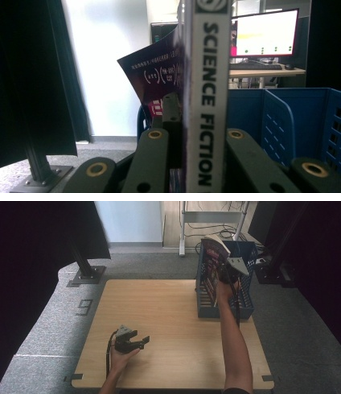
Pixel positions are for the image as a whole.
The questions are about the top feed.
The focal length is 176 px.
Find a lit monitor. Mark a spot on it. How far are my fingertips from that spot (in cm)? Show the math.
Where the fingertips would meet: at (184, 106), depth ≈ 11.2 cm
Lit monitor: at (265, 32), depth ≈ 145.3 cm
Ahead = object depth - fingertip depth = 145.3 - 11.2 = 134.1 cm
Right of the fingertips ≈ 79.1 cm
Down from the fingertips ≈ -54.0 cm
Straight-line distance = √(ahead² + right² + down²) = √(134.1² + 79.1² + (-54.0)²) = 164.8 cm
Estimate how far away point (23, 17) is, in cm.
112.3
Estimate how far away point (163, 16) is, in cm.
170.1
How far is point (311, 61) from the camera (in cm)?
110.8
